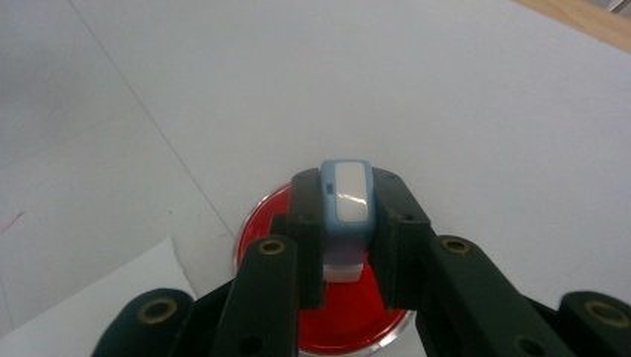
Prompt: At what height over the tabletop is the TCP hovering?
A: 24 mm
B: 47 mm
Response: B: 47 mm

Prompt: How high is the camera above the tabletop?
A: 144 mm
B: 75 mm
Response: A: 144 mm

